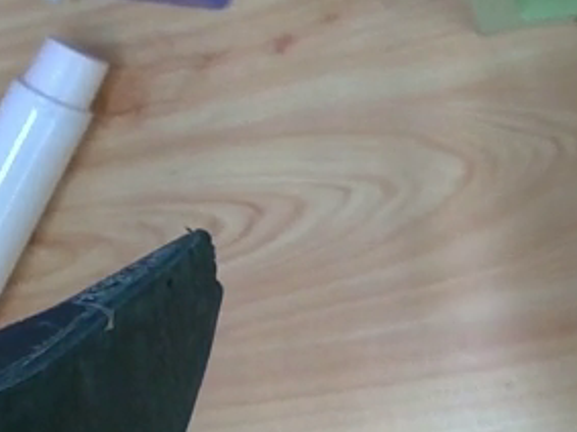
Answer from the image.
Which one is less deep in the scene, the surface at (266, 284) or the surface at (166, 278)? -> The surface at (166, 278).
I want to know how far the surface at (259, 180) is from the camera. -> 14.2 inches.
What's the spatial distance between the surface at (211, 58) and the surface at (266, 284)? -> 3.7 inches.
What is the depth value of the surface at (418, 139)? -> 13.4 inches.
